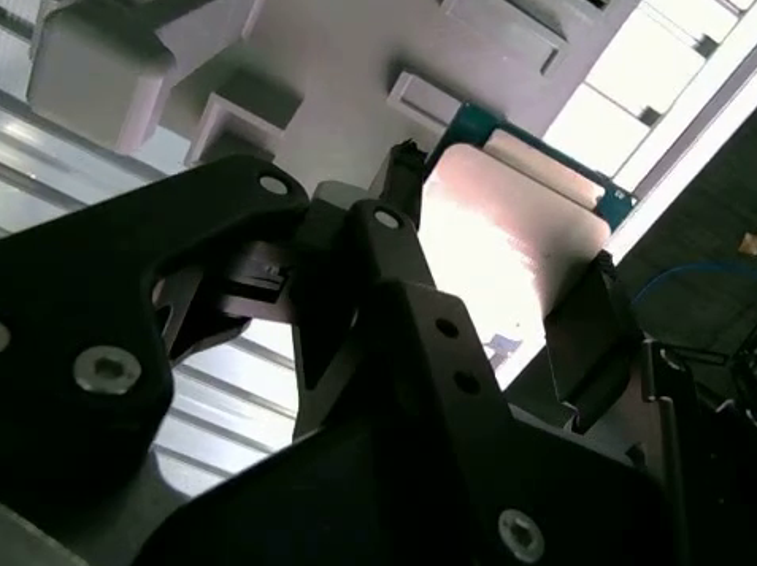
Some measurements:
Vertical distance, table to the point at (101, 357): 243 millimetres.
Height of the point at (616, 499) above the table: 239 millimetres.
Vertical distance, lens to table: 292 millimetres.
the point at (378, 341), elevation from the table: 222 millimetres.
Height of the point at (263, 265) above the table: 204 millimetres.
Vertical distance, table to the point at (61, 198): 0 millimetres.
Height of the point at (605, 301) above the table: 178 millimetres.
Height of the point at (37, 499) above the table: 256 millimetres.
